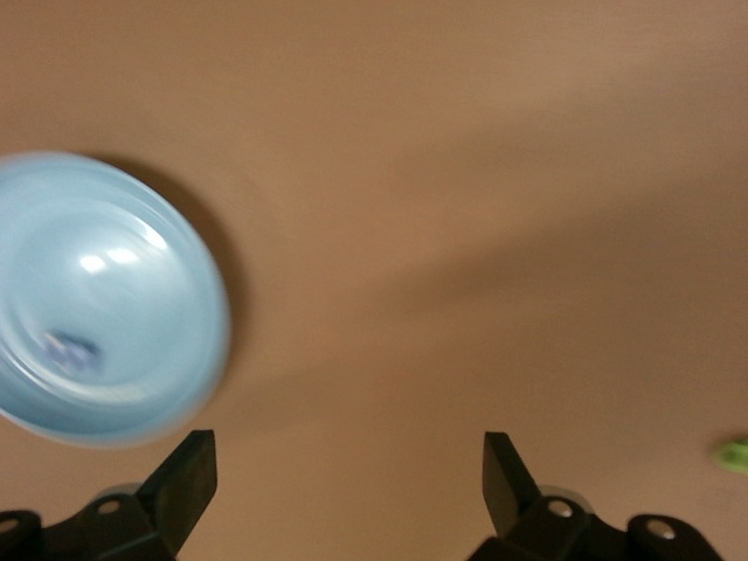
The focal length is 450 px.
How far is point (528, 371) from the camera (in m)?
0.34
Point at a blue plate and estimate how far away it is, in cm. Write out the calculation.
Position in the image: (115, 309)
Edge pixels: (114, 168), (114, 443)
Apparent size = 443 - 168 = 275 px
Real size ≈ 19.3 cm
Distance from the camera = focal length · real size / apparent size = 450 · 19.3 / 275 = 31.6 cm
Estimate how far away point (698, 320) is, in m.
0.33
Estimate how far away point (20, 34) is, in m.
0.28
